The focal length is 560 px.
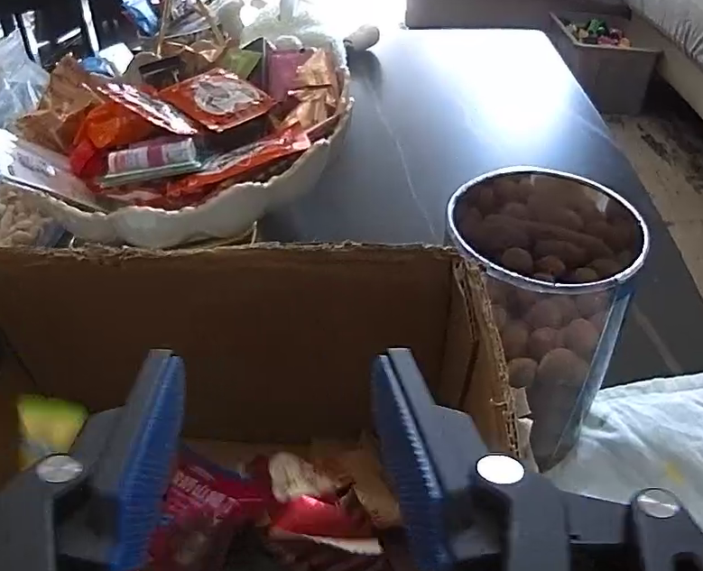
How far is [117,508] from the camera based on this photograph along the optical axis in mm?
70

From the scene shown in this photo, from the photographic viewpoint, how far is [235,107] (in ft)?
1.341

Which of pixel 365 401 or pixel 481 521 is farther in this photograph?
pixel 365 401

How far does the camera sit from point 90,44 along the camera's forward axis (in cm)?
162.6

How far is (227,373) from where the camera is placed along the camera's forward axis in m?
0.260

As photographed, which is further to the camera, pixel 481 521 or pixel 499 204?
pixel 499 204

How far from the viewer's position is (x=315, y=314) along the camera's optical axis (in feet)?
0.746

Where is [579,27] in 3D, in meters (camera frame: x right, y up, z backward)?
(0.714, 0.743, -1.448)

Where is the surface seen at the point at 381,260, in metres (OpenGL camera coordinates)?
(0.011, 0.009, -0.208)

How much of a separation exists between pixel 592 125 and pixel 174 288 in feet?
1.776

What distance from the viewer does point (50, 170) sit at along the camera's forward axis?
0.373 m

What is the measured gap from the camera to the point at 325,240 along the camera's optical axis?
455 millimetres

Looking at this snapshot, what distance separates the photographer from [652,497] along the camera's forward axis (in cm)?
7.4

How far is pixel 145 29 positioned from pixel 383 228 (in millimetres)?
484

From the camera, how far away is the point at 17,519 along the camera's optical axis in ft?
0.201

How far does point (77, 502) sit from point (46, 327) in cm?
20.6

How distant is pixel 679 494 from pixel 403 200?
0.334 metres

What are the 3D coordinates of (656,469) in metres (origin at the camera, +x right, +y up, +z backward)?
(0.181, -0.112, -0.280)

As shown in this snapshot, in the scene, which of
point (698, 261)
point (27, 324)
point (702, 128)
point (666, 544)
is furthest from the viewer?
point (702, 128)

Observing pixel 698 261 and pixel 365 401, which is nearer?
pixel 365 401

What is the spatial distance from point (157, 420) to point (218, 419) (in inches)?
8.29

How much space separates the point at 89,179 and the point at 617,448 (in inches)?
16.40

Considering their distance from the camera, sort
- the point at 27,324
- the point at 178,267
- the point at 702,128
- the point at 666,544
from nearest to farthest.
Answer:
the point at 666,544, the point at 178,267, the point at 27,324, the point at 702,128
